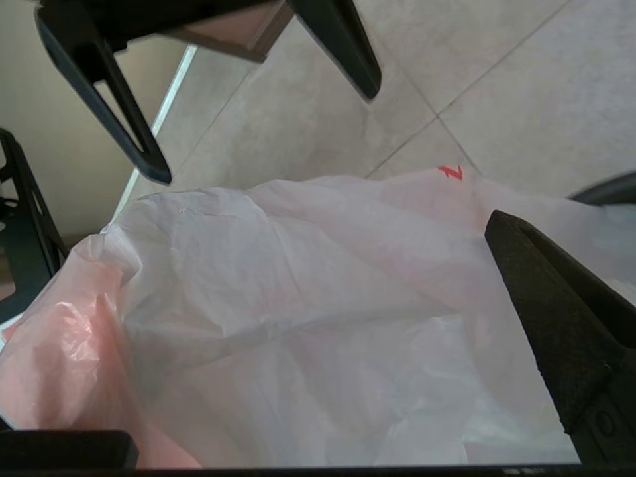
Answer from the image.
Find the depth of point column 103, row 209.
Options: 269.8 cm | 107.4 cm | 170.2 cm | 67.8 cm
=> 107.4 cm
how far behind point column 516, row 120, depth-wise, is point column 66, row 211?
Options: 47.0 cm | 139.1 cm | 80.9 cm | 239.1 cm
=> 47.0 cm
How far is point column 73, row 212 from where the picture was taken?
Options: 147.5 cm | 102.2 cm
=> 102.2 cm
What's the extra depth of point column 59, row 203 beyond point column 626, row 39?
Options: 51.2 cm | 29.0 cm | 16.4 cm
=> 51.2 cm
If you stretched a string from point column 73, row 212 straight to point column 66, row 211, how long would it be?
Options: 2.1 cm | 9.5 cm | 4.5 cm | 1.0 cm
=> 2.1 cm
